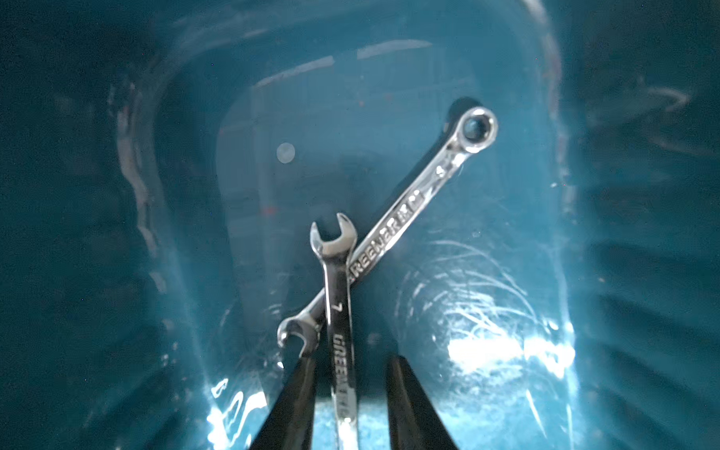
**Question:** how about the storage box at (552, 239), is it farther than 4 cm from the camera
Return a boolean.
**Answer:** True

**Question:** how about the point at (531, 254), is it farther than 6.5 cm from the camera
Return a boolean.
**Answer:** True

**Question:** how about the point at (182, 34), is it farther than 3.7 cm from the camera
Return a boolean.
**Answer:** True

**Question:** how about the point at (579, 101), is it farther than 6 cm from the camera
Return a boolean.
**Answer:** True

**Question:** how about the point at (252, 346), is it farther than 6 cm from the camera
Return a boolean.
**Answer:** True

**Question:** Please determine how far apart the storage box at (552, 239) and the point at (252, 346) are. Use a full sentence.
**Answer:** distance from the storage box at (552, 239) to the point at (252, 346) is roughly 0.104 m

